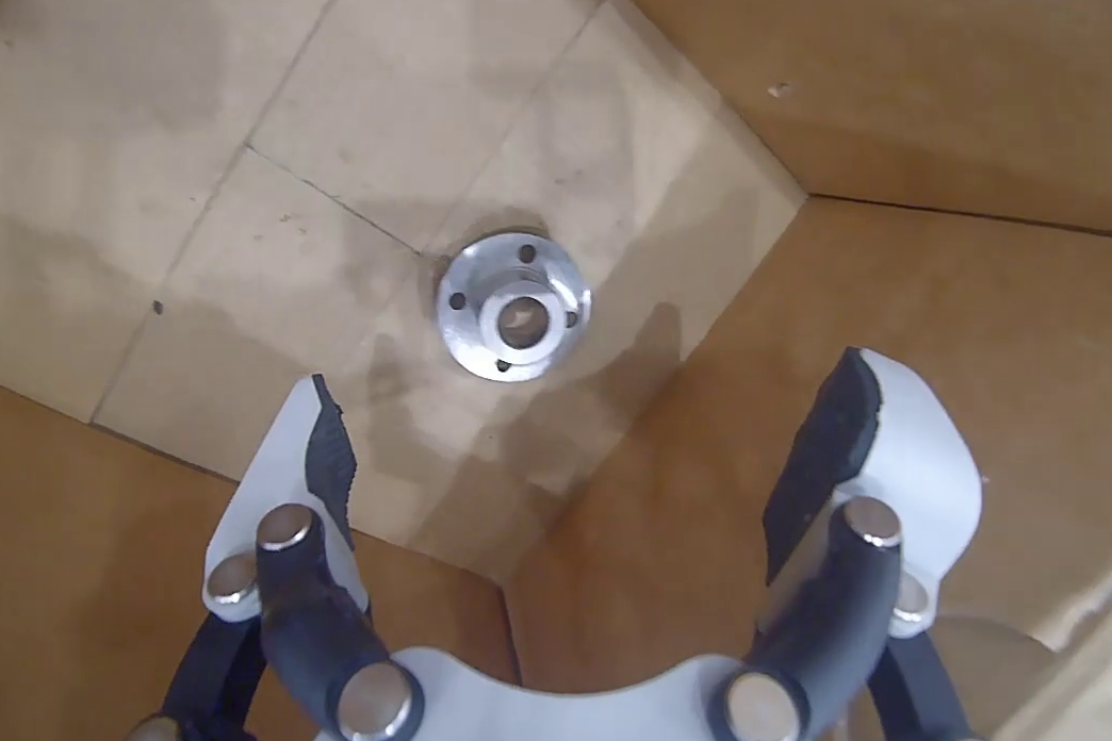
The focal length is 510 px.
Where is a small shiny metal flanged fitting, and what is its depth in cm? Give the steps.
Position in the image: (516, 301)
Endpoints: (454, 356), (567, 255)
Apparent span = sqrt((567 - 454)**2 + (356 - 255)**2) = 152 px
True span ~ 5.6 cm
Distance = focal length * true span / apparent span = 510 * 5.6 / 152 = 18.8 cm
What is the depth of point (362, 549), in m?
0.205
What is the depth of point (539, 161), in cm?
18.4
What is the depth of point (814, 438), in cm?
9.9
